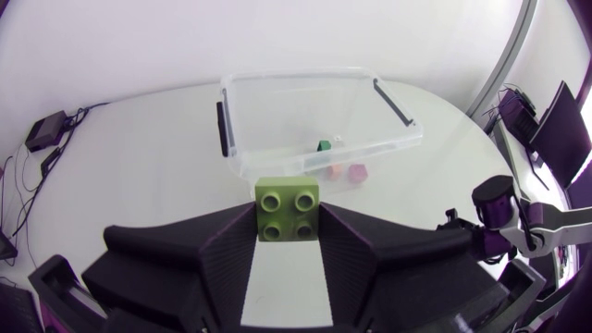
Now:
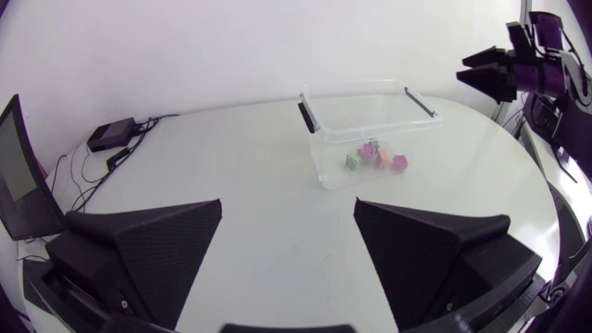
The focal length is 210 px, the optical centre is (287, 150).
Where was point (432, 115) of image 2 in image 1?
[408, 124]
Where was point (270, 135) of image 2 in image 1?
[198, 131]
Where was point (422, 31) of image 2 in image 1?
[401, 10]
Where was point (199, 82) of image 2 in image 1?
[125, 65]
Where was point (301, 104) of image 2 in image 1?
[219, 105]
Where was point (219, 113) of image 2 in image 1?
[148, 100]
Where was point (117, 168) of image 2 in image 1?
[49, 175]
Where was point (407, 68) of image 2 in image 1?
[377, 50]
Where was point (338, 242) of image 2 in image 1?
[272, 284]
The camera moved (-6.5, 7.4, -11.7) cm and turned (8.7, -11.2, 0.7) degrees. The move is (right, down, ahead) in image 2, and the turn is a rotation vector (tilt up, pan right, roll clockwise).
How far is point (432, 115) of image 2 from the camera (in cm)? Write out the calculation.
In image 1: (408, 124)
Lens distortion: too large to triangulate
Depth ≈ 37.7 cm
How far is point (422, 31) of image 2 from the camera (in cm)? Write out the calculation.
In image 1: (401, 10)
Lens distortion: too large to triangulate
Depth ≈ 59.7 cm
